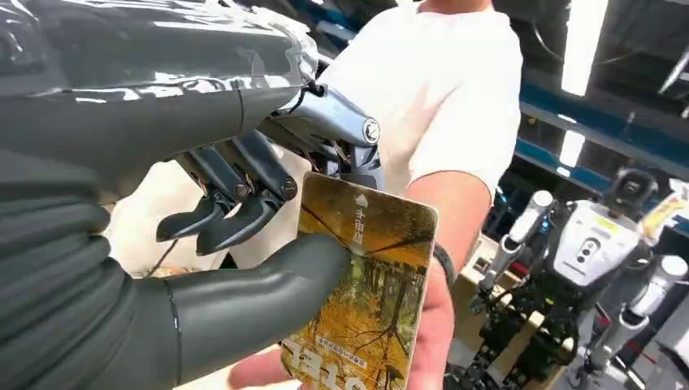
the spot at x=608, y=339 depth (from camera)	155.1 cm
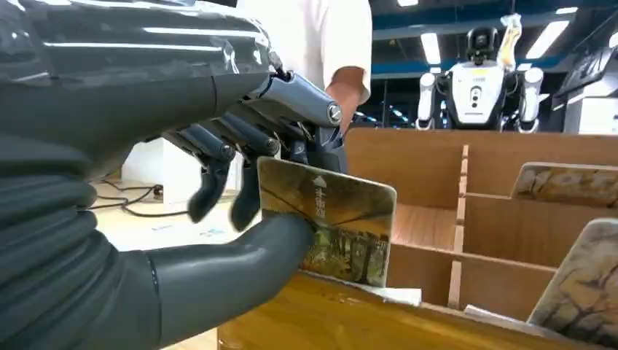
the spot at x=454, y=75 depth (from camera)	192.5 cm
